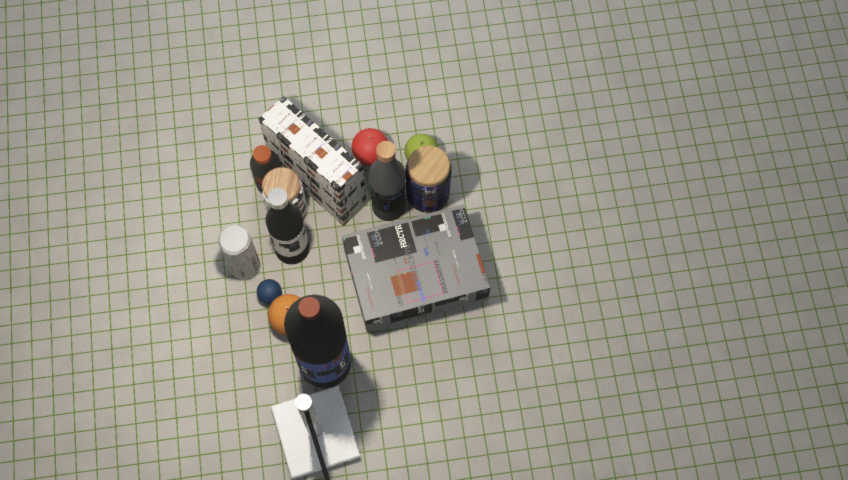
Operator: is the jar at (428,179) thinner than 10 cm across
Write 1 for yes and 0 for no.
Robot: 1
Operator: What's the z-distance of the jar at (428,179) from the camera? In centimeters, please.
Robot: 189
